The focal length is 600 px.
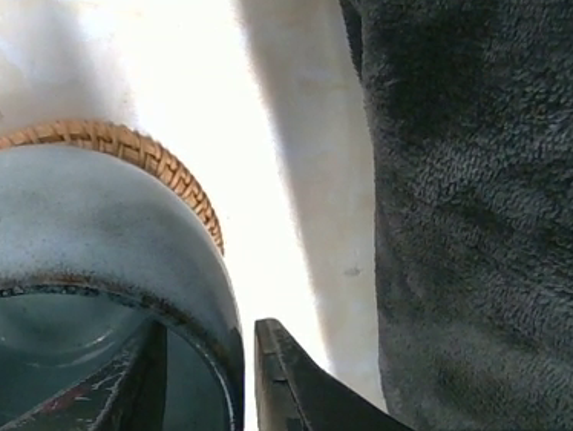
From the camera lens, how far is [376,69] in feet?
0.48

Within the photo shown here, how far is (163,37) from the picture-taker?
18.2 cm

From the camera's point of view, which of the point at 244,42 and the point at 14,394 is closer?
the point at 14,394

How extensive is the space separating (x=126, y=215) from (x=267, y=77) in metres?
0.10

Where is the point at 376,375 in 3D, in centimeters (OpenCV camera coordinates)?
(3.8, 6.8, 25.6)

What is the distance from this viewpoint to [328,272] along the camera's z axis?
0.756 feet

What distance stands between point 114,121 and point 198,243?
0.07 meters

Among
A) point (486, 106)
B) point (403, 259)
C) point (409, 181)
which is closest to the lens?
point (486, 106)

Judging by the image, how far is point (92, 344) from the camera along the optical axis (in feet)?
0.56

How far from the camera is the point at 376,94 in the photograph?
0.15 meters

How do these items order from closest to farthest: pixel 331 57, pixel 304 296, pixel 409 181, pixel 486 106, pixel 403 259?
pixel 486 106, pixel 409 181, pixel 403 259, pixel 331 57, pixel 304 296

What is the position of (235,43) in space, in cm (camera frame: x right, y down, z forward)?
(-1.6, -5.4, 19.0)

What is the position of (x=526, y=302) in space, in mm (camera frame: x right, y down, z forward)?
(49, 18, 129)

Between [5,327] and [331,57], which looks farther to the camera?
[331,57]

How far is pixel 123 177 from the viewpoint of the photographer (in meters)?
0.12

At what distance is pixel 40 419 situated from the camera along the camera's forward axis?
79mm

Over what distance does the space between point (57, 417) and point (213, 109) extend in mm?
131

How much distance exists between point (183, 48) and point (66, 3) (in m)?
0.04

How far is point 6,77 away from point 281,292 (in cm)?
12.0

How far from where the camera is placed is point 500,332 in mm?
142

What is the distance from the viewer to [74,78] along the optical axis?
17.7cm

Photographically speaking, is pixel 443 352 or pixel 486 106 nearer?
pixel 486 106

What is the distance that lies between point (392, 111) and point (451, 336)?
0.219 feet
